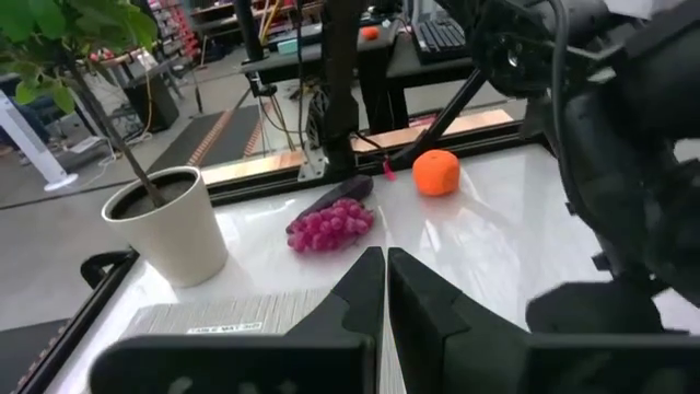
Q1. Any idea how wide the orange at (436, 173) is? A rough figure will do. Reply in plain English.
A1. Approximately 70 mm.

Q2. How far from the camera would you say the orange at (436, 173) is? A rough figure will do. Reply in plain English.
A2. The orange at (436, 173) sits about 525 mm away.

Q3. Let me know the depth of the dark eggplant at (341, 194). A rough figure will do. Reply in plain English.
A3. Roughly 549 mm from the viewpoint.

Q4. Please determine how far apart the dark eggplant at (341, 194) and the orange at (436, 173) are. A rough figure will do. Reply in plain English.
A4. It's about 147 mm.

